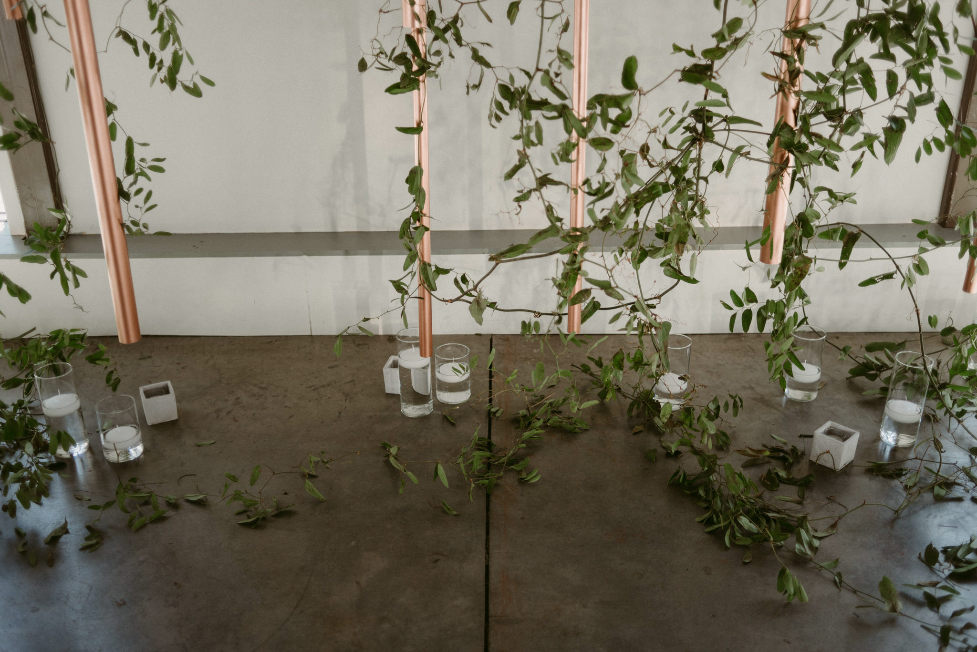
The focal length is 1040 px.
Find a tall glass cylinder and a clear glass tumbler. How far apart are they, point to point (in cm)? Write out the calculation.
Tall glass cylinder: pixel (906, 398), depth: about 203.1 cm
Clear glass tumbler: pixel (62, 406), depth: about 200.7 cm
Difference across the image: about 163.4 cm
Depth difference = 203.1 - 200.7 = 2.4 cm
Straight-line distance = sqrt(difference across the image^2 + depth difference^2) = sqrt(163.4^2 + 2.4^2) = 163.4 cm
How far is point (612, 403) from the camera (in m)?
2.24
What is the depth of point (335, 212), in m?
2.73
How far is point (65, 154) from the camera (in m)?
2.65
